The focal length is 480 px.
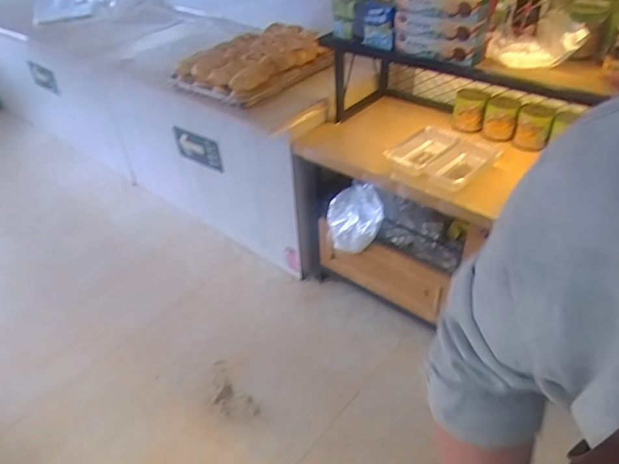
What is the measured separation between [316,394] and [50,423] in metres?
0.81

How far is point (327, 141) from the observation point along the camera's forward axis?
1512mm

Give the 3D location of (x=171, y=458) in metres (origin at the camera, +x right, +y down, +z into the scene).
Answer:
(-0.417, 0.683, 1.456)

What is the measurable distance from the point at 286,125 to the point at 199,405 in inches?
37.20

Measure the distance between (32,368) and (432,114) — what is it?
65.21 inches

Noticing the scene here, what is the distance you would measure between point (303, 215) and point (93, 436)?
0.97 metres

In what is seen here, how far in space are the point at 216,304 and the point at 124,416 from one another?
1.627 feet

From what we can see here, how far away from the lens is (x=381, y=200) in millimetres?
1508

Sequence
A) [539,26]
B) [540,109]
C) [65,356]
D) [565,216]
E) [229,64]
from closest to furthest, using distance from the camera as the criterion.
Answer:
[565,216] → [539,26] → [540,109] → [229,64] → [65,356]

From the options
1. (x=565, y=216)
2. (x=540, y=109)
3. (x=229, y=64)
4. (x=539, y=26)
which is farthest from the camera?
(x=229, y=64)

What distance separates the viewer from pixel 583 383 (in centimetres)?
25.1

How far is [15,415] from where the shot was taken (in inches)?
56.94

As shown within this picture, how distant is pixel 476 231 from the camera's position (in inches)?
50.50

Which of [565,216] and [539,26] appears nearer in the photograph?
[565,216]

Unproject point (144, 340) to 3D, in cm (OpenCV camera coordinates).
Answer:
(-57.1, 37.7, 167.4)

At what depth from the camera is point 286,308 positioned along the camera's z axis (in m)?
1.84

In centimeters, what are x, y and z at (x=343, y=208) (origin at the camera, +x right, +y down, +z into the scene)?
(11.3, -7.6, 160.0)

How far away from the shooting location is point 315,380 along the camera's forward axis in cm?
161.3

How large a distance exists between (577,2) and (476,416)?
1.12 metres

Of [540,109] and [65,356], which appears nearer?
[540,109]

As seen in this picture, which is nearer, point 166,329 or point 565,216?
point 565,216

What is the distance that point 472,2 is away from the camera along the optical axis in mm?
1093

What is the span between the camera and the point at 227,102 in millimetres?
1535
